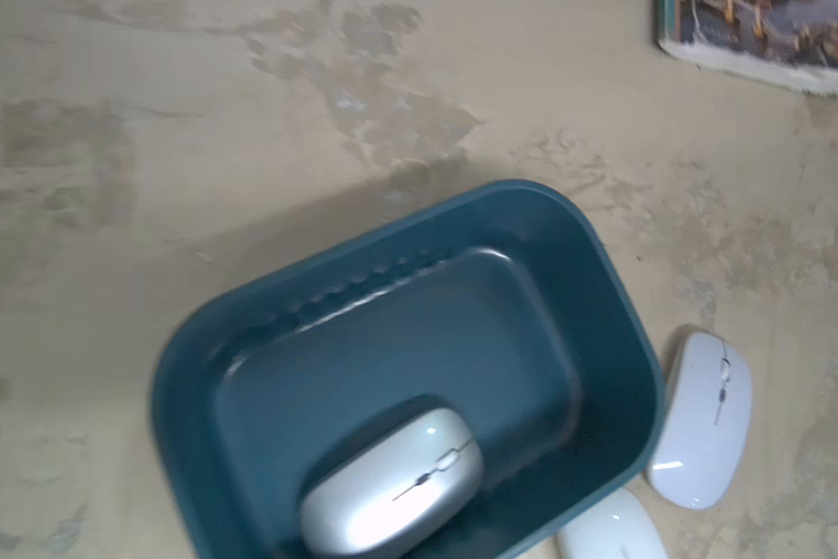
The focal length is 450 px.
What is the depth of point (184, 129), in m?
0.28
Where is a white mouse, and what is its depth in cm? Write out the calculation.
Location: (711, 386)
Endpoints: (684, 506), (724, 342)
Span in the image = sqrt((724 - 684)^2 + (506 - 342)^2) = 169 px
Real span ≈ 11.1 cm
Depth = focal length * real span / span in the image = 450 * 11.1 / 169 = 29.6 cm
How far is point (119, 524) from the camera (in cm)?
24.3
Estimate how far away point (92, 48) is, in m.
0.28
